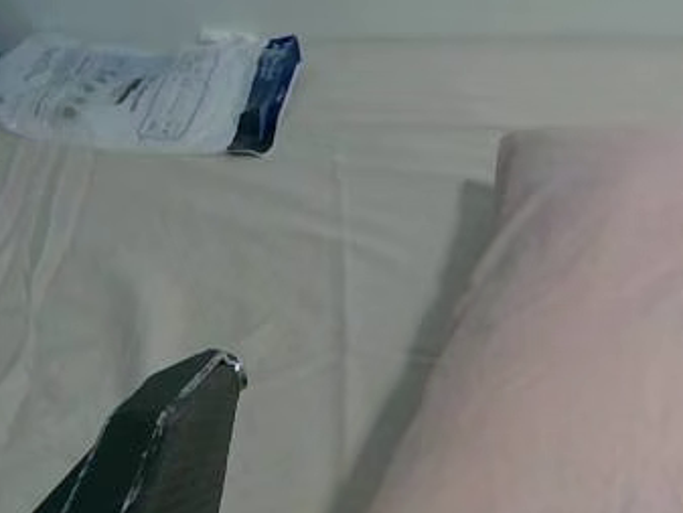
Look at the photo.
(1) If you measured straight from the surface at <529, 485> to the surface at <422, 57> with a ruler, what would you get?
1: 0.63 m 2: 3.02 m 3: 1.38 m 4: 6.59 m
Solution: 1
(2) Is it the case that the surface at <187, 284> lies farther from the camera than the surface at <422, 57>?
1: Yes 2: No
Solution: 2
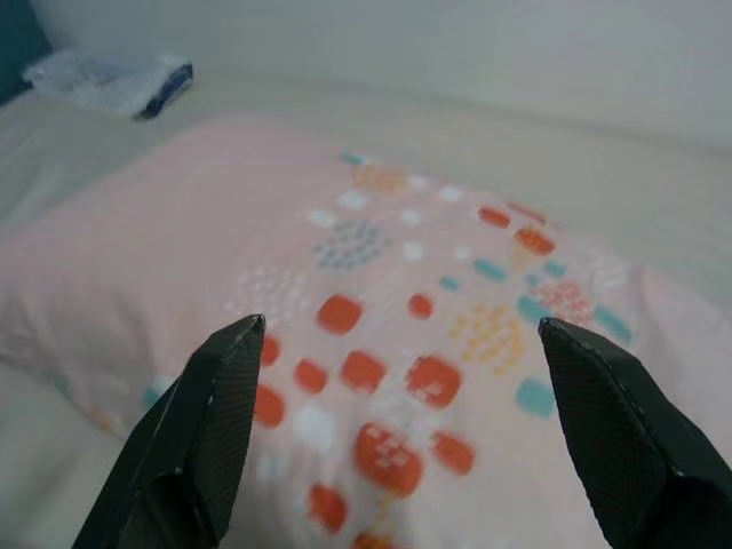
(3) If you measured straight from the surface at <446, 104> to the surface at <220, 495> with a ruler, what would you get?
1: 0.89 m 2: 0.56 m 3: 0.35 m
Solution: 1
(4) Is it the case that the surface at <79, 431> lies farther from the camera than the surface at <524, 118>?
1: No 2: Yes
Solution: 1
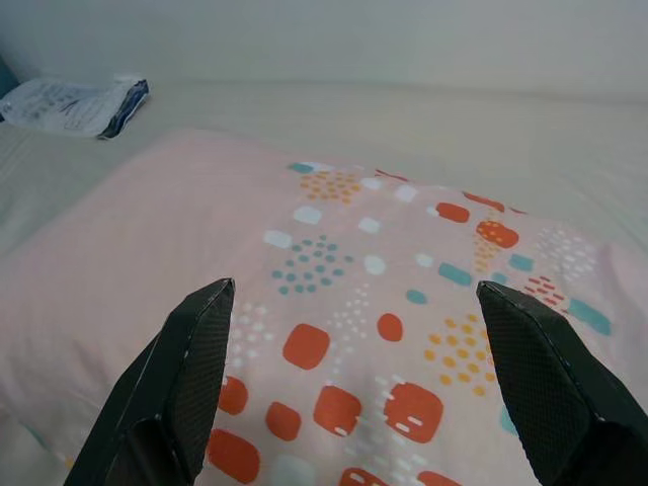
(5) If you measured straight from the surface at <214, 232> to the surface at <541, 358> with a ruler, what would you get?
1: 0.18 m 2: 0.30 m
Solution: 2
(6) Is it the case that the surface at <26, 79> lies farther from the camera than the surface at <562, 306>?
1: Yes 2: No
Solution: 1
